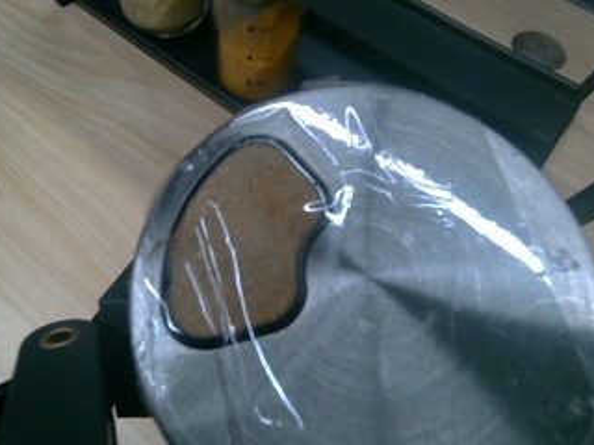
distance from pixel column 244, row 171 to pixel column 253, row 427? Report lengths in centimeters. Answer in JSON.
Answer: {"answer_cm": 4.3}
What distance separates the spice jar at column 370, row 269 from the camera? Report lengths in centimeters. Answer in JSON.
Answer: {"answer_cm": 6.9}
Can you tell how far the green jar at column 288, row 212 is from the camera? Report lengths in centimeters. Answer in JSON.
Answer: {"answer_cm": null}
